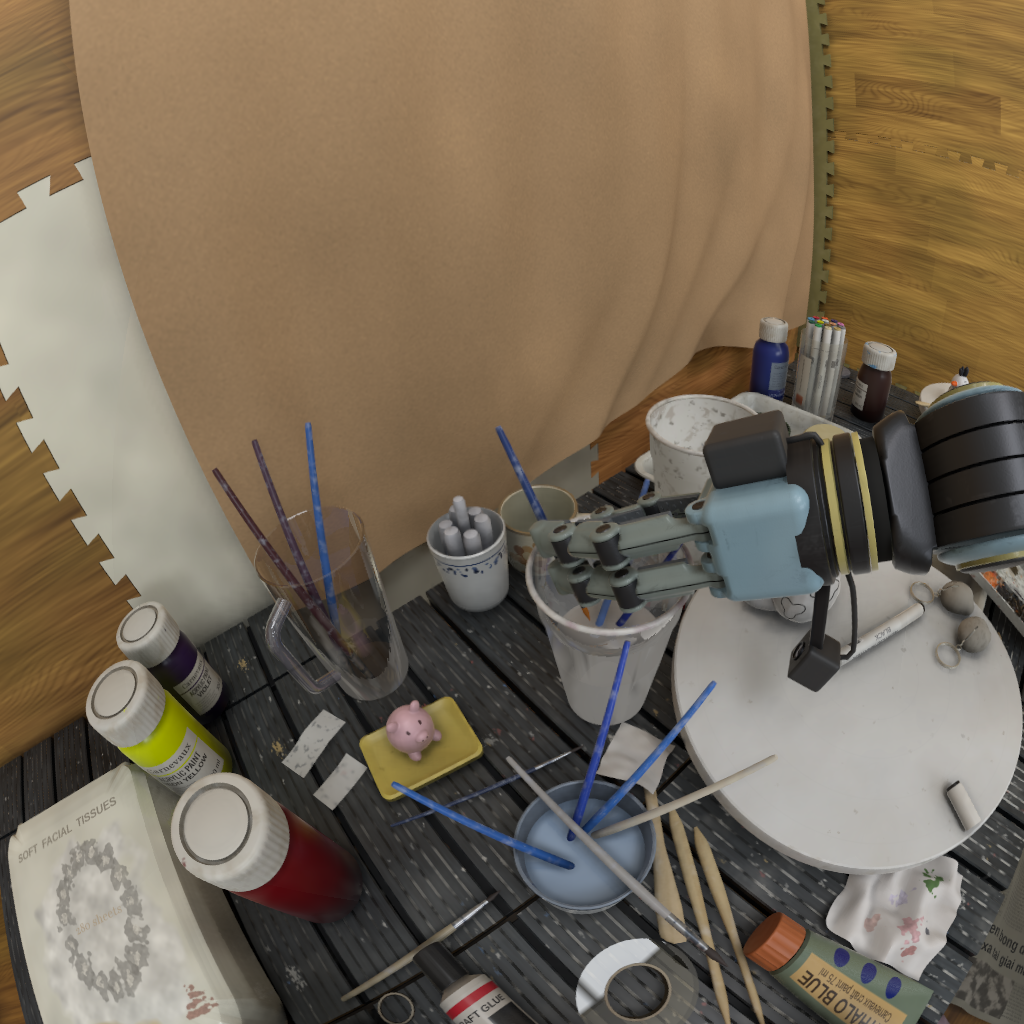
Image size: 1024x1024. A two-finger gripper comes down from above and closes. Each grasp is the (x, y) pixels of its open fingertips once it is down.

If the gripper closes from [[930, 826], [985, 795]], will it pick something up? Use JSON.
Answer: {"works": true}

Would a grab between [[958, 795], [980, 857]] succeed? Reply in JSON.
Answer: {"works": false, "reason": "finger_hits_object"}

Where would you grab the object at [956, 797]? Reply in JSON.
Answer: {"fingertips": [[942, 819], [973, 798]]}

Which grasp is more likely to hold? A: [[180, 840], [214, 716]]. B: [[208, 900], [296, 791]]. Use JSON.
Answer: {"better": "B", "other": "misses"}

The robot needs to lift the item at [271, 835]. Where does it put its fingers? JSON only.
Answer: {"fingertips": [[215, 904], [280, 782]]}

